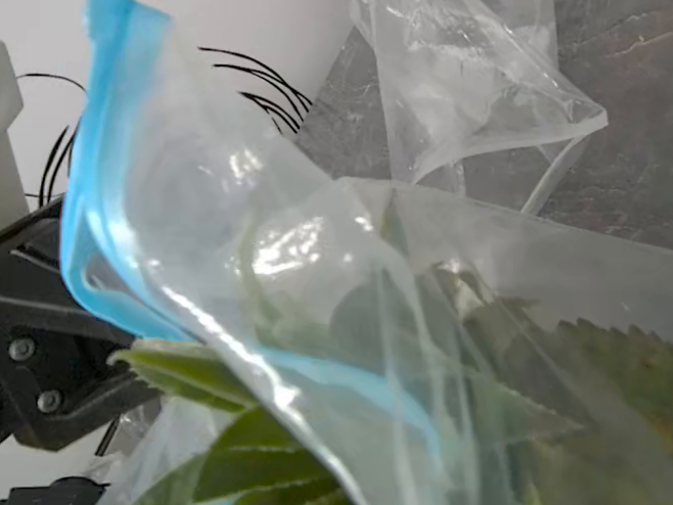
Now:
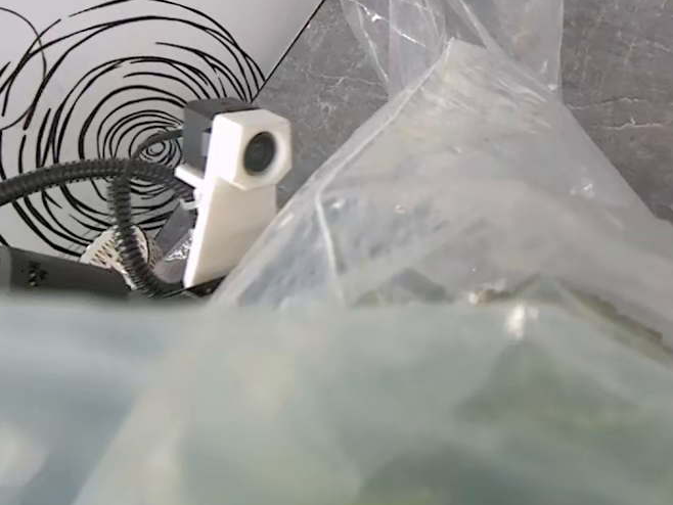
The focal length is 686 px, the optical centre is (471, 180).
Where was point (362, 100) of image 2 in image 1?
[384, 101]
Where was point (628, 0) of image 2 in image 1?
out of view
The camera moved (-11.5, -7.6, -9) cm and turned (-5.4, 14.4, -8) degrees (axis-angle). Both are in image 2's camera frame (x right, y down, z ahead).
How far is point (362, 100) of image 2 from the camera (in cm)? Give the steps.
Match in image 1: (384, 101)
Lens distortion: small
Without the rotation = (384, 101) rotated by (5.4, -14.4, 8) degrees = (214, 2)
Disparity in x = 214 - 362 = -148 px
Pixels from centre = 214 - 471 = -257 px
Depth = (focal length * move right - pixels from centre * move ahead) / disparity = (686 * (-11.5) - (-257) * (-9)) / (-148) = (-7889 - 2313) / (-148) = -10202 / (-148) = 68.9 cm
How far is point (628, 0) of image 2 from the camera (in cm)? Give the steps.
Match in image 1: out of view, so can't triangulate
Estimated depth: about 58.5 cm
